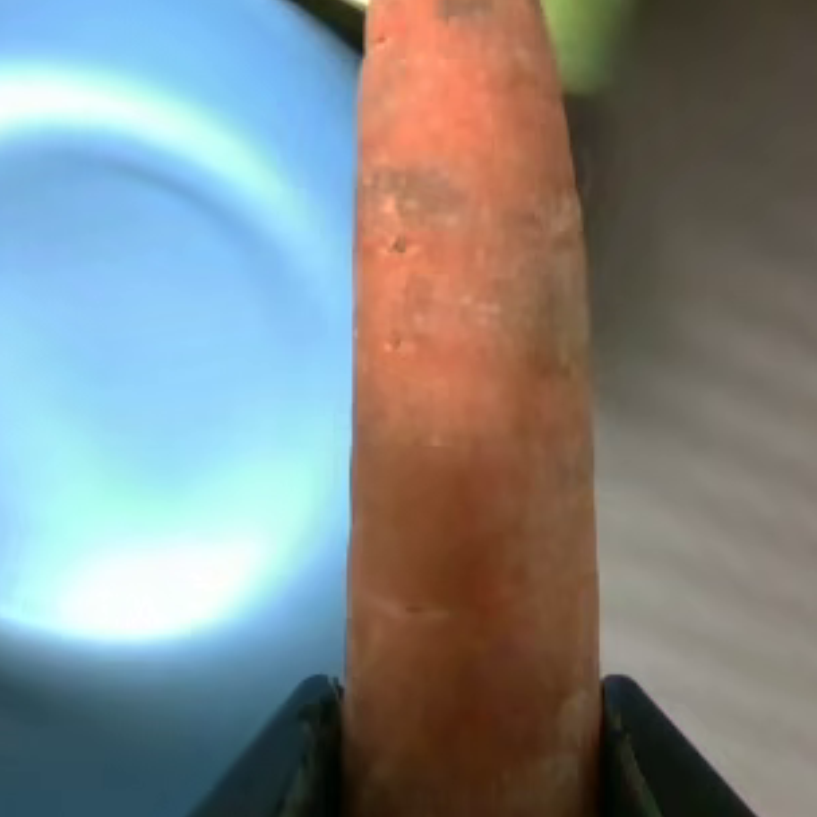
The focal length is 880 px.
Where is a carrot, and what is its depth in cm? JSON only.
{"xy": [468, 710], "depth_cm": 7.7}
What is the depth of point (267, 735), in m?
0.078
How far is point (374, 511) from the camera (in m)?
0.085
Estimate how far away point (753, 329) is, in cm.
22.7
